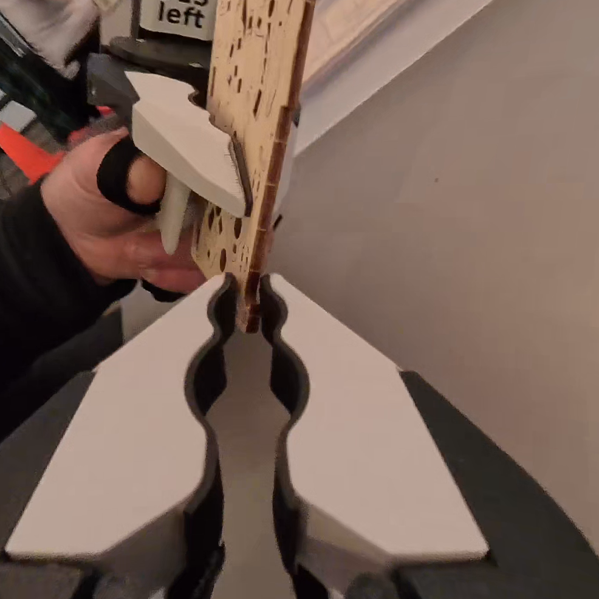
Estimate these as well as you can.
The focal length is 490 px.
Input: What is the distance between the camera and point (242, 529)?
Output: roughly 0.219 metres
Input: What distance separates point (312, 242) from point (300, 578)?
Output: roughly 0.192 metres
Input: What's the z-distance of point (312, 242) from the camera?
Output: roughly 0.315 metres
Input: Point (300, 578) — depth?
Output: roughly 0.192 metres
